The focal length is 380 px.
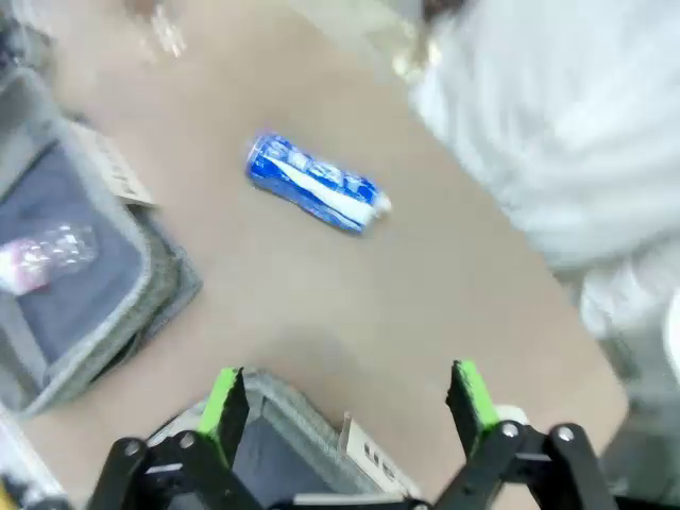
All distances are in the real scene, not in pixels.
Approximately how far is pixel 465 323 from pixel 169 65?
18.46 inches

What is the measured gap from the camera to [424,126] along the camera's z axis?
1.412 ft

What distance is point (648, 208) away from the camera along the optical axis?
302 millimetres

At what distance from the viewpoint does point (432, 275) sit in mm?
394

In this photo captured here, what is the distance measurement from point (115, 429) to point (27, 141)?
341 mm

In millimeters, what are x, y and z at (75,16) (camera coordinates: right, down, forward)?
(-418, -390, 405)

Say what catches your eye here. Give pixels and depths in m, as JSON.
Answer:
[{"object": "blue can", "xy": [316, 196], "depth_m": 0.351}]

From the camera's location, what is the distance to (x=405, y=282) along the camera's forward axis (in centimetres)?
38.8

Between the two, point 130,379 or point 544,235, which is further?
point 544,235

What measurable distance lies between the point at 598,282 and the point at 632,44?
1.005 feet

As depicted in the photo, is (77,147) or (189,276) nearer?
(77,147)

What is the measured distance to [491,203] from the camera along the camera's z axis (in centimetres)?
42.2

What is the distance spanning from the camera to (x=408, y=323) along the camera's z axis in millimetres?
380

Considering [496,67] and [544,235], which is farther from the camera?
[544,235]

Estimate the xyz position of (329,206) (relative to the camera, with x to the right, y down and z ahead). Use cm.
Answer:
(-1.0, -5.3, 35.4)

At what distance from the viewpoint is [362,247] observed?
389mm

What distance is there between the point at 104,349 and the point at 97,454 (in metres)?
0.152

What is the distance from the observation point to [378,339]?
372mm
